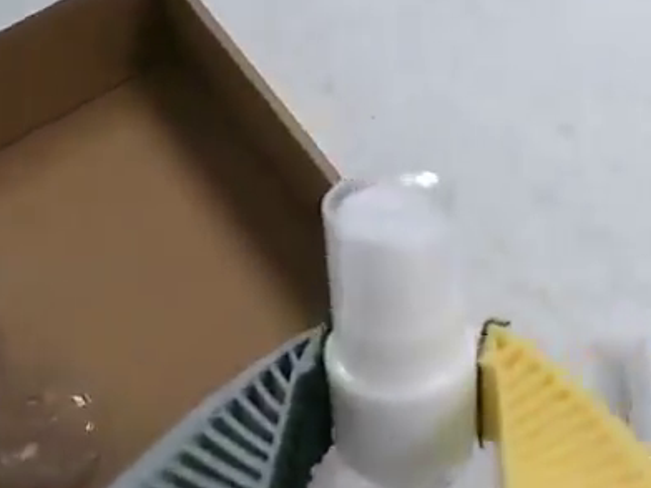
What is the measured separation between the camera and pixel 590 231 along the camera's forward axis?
278mm

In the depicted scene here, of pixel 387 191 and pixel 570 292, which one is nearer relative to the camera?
pixel 387 191

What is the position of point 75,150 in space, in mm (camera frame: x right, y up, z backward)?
(-100, 38, -313)

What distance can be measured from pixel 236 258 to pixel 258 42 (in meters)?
0.095

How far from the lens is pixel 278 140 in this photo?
0.906 feet

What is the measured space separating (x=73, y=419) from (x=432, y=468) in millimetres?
191

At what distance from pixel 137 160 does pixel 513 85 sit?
0.157m

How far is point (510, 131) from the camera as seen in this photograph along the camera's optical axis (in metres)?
0.295

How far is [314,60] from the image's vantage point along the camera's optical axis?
31.5cm

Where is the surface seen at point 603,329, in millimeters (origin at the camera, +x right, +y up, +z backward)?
(101, -31, -266)

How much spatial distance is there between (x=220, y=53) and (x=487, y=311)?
5.35 inches

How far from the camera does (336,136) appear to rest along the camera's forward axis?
29.9cm

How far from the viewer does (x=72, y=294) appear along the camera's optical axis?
29.3 centimetres

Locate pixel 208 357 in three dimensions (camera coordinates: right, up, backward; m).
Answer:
(-0.042, -0.041, -0.281)

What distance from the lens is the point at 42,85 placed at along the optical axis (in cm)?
30.3

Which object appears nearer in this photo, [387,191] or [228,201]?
[387,191]

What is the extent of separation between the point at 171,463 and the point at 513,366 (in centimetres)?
5.1

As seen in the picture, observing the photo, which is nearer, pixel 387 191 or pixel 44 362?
pixel 387 191

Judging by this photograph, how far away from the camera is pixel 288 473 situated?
0.328ft

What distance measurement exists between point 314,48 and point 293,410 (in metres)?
0.235

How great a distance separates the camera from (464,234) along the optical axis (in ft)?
0.924
